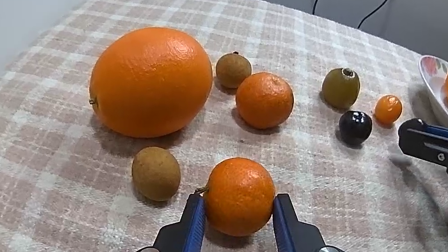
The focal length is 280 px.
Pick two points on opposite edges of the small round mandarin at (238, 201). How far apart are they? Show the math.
Actual size ~ 3.6 cm
Edge pixels: (230, 236), (249, 159)
Apparent size = sqrt((249 - 230)**2 + (236 - 159)**2) = 79 px
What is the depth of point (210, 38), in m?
0.25
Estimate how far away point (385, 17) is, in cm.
49.5
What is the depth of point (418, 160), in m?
0.20
